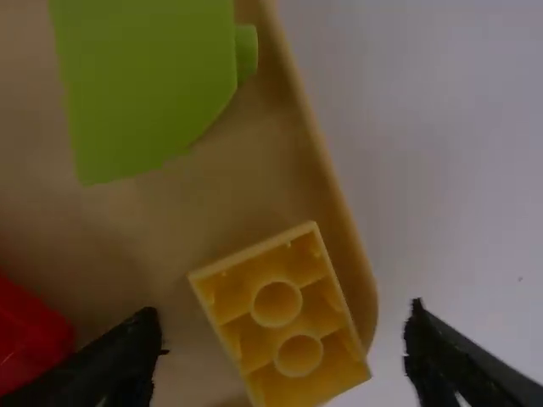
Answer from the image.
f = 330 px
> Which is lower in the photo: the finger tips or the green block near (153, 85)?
the finger tips
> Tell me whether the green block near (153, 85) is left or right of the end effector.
left
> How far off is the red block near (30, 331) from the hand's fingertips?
6.0 cm
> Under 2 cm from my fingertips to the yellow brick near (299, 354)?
yep
